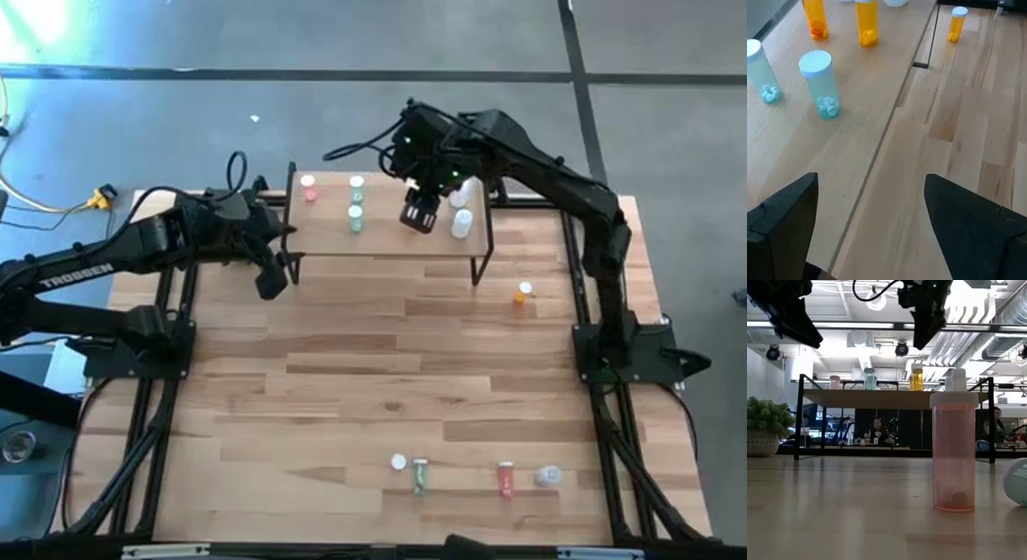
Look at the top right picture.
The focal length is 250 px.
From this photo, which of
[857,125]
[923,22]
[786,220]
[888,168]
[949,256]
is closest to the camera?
[786,220]

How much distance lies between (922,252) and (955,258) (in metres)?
0.247

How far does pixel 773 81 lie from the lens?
0.797 ft

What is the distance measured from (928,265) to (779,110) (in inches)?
9.71

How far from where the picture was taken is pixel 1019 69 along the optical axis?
48.4 centimetres

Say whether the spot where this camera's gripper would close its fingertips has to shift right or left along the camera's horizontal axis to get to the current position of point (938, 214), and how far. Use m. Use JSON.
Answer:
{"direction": "right", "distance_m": 0.024}

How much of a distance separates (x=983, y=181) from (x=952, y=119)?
0.366 ft

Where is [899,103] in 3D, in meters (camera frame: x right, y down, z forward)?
(0.019, -0.062, 0.443)

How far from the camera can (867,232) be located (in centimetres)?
32.4

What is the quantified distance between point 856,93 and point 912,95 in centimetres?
21.3

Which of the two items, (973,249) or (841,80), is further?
(841,80)

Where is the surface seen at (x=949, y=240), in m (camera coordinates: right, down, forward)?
(0.021, 0.035, 0.090)

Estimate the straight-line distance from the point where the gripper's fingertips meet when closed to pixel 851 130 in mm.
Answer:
129

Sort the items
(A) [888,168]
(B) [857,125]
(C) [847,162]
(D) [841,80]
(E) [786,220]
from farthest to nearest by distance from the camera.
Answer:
(A) [888,168], (D) [841,80], (B) [857,125], (C) [847,162], (E) [786,220]

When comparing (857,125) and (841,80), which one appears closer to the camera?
(857,125)

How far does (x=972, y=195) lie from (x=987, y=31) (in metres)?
0.547

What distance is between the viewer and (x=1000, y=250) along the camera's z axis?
2.64 inches

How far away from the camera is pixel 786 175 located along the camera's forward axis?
20.6 centimetres

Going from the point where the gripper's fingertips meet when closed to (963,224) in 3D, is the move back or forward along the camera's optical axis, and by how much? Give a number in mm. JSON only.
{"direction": "back", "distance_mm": 28}

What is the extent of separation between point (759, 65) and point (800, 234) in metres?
0.195

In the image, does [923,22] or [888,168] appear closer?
[923,22]

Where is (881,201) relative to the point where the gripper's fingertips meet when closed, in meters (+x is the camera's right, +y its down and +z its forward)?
(-0.004, 0.064, 0.237)

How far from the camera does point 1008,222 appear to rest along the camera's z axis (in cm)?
7.1

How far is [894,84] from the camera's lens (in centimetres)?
26.3

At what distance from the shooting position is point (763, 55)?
217mm

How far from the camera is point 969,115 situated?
0.427 m

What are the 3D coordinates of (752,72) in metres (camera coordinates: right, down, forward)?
(-0.124, -0.063, 0.219)
